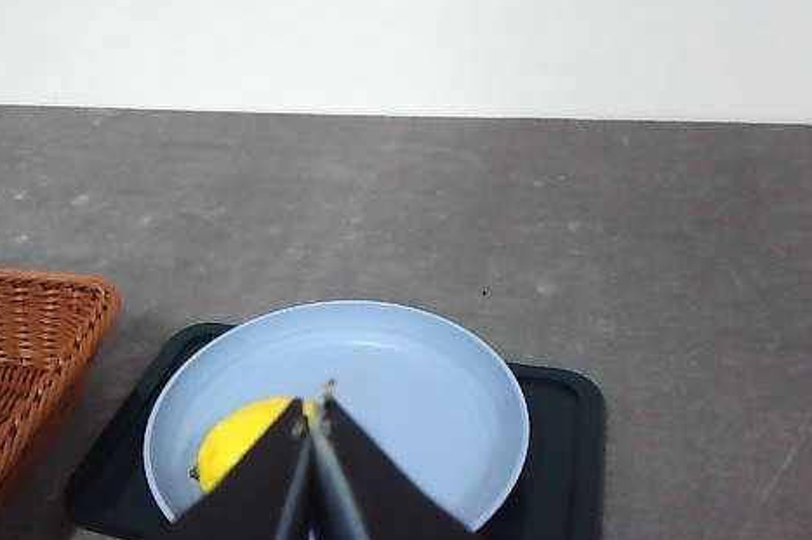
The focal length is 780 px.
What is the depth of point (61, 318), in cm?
49.0
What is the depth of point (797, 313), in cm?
48.9
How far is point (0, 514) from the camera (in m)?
0.42
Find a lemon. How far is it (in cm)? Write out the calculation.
Pixel: (235, 434)
Endpoints: (196, 476), (268, 398)
Size in pixels = sqrt((268 - 196)**2 + (476 - 398)**2) = 106 px
Real size ~ 5.0 cm
Distance from the camera = focal length * real size / size in pixels = 780 * 5.0 / 106 = 36.8 cm
